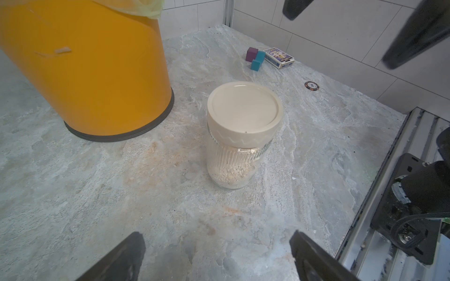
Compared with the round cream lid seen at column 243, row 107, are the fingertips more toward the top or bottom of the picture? Bottom
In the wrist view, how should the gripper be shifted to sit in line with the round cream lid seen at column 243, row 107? Right: 2.6 cm, then up: 4.8 cm
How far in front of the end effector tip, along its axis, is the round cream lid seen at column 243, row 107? About 10.2 cm
